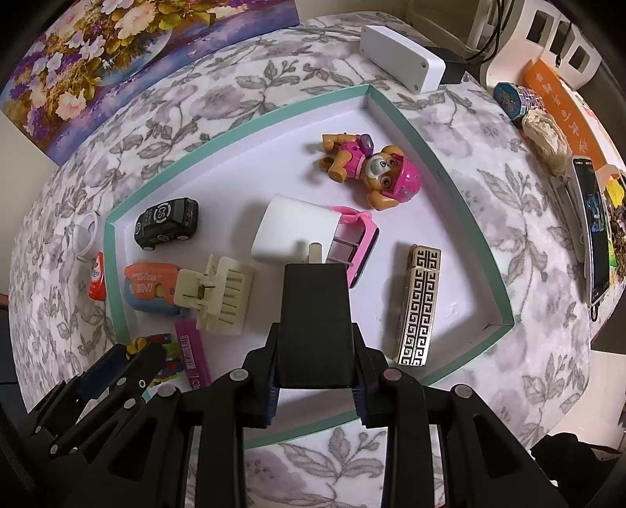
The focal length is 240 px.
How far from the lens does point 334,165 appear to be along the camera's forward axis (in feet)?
0.491

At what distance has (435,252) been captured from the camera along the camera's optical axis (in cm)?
14.6

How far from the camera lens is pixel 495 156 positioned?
17.1 centimetres

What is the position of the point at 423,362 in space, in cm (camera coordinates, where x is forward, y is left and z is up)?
(13.6, -7.3, -6.1)

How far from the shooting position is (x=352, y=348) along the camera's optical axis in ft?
0.284

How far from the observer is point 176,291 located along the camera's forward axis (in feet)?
0.424

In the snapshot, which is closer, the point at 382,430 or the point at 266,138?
the point at 382,430

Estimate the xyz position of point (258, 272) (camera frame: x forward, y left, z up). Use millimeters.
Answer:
(173, 39, -3)

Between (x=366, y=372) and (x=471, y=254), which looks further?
(x=471, y=254)

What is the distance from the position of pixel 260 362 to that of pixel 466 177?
8.38 inches

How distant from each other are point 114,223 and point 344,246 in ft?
0.753

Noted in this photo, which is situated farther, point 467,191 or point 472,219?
point 467,191

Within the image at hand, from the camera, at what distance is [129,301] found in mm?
163

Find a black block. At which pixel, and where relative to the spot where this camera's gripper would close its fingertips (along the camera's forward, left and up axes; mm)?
(315, 324), offset (-39, 0, 15)

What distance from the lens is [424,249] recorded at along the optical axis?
147 millimetres

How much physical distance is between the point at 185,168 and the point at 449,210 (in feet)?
0.731

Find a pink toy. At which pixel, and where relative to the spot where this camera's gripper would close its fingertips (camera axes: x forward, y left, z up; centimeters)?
[356, 246], offset (1.8, -2.7, 5.0)

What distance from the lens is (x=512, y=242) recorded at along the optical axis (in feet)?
0.511

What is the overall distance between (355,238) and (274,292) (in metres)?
0.069
